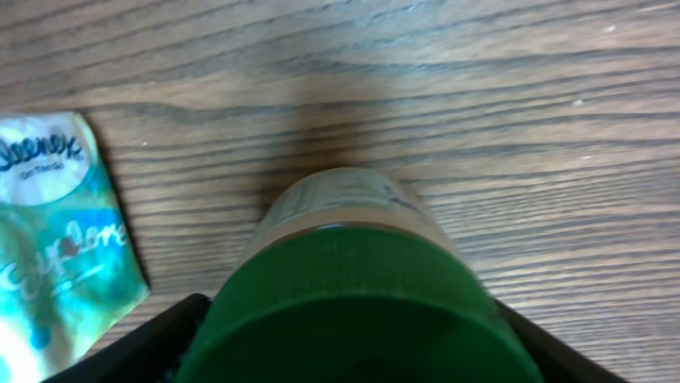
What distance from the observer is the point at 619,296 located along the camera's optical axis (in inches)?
5.62

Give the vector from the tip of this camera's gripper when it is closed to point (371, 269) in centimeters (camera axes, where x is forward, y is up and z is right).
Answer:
(-3.3, 2.0, 0.6)

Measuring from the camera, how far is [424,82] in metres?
0.12

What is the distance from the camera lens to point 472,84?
0.12m

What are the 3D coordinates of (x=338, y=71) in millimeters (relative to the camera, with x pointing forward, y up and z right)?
(119, 41, -1)

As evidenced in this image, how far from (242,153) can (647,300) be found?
6.91 inches

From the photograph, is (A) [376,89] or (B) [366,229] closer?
(B) [366,229]

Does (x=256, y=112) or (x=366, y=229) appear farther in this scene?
(x=256, y=112)

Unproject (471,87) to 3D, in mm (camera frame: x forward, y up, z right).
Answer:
(120, 36, 45)

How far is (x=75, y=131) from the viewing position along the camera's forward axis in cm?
11.2

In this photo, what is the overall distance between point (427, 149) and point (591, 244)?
7.8cm

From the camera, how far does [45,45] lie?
0.381 ft

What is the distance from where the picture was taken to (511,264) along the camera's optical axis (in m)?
0.14

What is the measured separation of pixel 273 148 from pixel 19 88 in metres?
0.09

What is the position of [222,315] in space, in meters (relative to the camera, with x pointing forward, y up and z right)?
(0.061, -0.022, -0.021)

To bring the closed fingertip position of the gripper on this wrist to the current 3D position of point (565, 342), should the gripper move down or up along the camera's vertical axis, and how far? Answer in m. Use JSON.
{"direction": "down", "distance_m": 0.031}

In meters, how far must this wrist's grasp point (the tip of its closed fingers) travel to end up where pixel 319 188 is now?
0.04

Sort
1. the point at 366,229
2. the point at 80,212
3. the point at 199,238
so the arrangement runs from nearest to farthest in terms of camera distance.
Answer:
the point at 366,229
the point at 80,212
the point at 199,238

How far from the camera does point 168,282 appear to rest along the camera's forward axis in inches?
5.52

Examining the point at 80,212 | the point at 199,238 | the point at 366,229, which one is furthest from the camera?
the point at 199,238

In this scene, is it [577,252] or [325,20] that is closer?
[325,20]

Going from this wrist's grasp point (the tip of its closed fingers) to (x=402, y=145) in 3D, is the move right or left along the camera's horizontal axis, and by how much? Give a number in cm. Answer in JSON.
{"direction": "right", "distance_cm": 2.3}

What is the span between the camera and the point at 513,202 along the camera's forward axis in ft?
0.43

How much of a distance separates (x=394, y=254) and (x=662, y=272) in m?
0.14

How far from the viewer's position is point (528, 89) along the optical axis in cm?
12.0

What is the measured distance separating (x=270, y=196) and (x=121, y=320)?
8.6 centimetres
